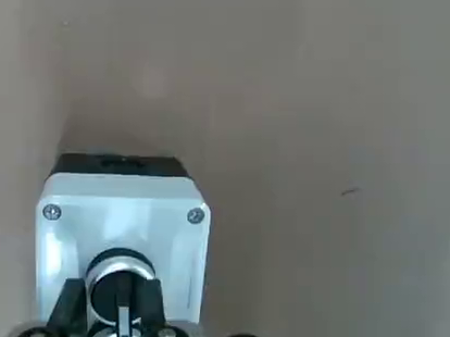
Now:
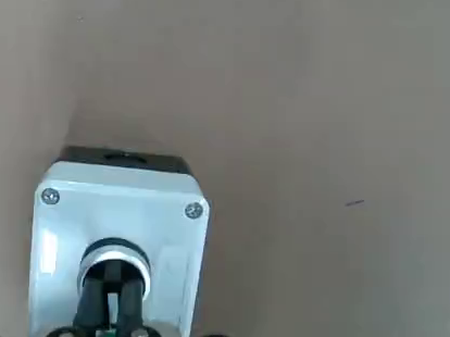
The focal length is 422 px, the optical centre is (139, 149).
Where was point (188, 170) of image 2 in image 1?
[185, 171]
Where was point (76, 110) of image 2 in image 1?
[69, 116]
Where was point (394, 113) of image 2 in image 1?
[384, 101]
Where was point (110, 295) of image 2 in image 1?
[120, 308]
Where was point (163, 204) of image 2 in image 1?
[165, 212]
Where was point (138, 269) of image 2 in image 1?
[144, 277]
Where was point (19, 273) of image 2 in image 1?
[20, 281]
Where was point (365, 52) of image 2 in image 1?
[355, 43]
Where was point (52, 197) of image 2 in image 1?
[54, 212]
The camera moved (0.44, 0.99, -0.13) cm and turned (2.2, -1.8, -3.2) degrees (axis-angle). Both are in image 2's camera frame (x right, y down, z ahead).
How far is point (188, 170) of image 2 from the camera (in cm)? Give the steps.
In image 1: (185, 171)
Lens distortion: small
With the camera's turn undone = (185, 171) rotated by (-2.2, 1.8, 3.2) degrees = (197, 190)
Parallax in y = 190 - 170 = 20 px
Pixels from centre = 190 - 149 = 41 px
Depth = (focal length × move down - pixels from centre × move ahead) / parallax = (422 × 0.99 - 41 × (-0.13)) / 20 = (417.78 - (-5.33)) / 20 = 423.11 / 20 = 21.2 cm
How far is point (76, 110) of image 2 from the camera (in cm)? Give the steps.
In image 1: (69, 116)
Lens distortion: small
With the camera's turn undone = (69, 116) rotated by (-2.2, 1.8, 3.2) degrees = (84, 129)
Parallax in y = 129 - 110 = 19 px
Pixels from centre = 129 - 149 = -20 px
Depth = (focal length × move down - pixels from centre × move ahead) / parallax = (422 × 0.99 - (-20) × (-0.13)) / 19 = (417.78 - 2.6) / 19 = 415.18 / 19 = 21.9 cm
